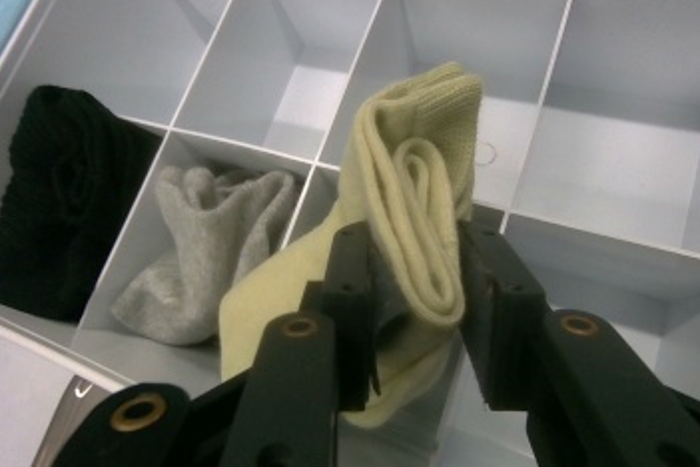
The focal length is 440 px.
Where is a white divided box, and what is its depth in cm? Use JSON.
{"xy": [653, 138], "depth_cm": 16.8}
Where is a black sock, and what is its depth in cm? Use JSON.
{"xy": [54, 210], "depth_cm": 15.6}
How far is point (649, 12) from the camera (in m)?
0.132
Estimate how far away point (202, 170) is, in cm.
14.5
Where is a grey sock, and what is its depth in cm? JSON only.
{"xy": [200, 254], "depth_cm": 13.1}
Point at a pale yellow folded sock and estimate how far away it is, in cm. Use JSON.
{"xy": [421, 216], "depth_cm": 9.1}
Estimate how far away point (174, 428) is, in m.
0.053
